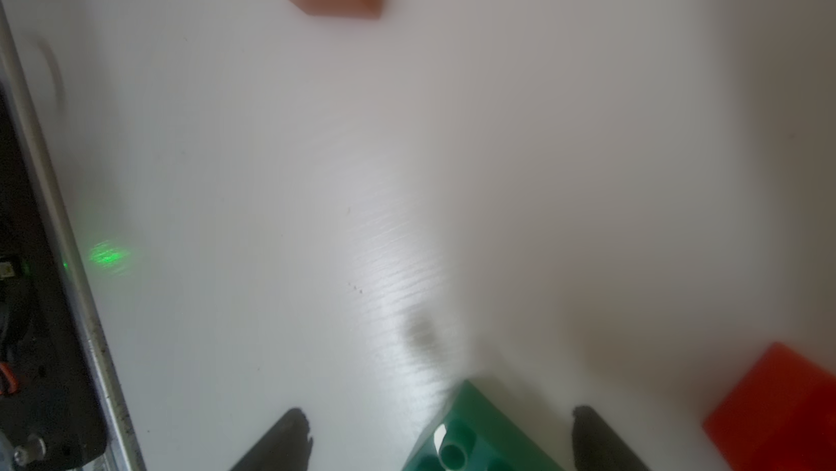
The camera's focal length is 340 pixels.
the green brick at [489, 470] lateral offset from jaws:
Right 1.6 centimetres
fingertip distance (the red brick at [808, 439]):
8.9 centimetres
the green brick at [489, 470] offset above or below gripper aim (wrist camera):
Down 1.6 centimetres
